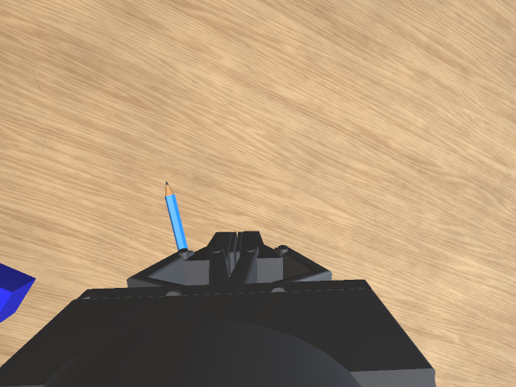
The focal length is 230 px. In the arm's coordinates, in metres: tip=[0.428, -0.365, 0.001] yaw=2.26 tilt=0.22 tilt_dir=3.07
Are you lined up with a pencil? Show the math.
Pencil: pixel (175, 218)
Where the gripper would land: (230, 217)
Gap right in the image ≈ -0.046 m
Gap up in the image ≈ 0.003 m
Image right, in the arm's axes = (cos(yaw), sin(yaw)) = (cos(2.26), sin(2.26)) = (-0.636, 0.772)
Image up, in the arm's axes = (-sin(yaw), cos(yaw)) = (-0.772, -0.636)
Move = gap right × image right + gap up × image up = -0.046 × (-0.636, 0.772) + 0.003 × (-0.772, -0.636) = (0.027, -0.037) m
Target = tip + move = (0.428, -0.365) + (0.027, -0.037) = (0.455, -0.402) m
Length of the move = √(0.027² + (-0.037)²) = 0.046 m
Lined up (within 0.02 m)? 0.046 ≥ 0.02, so no
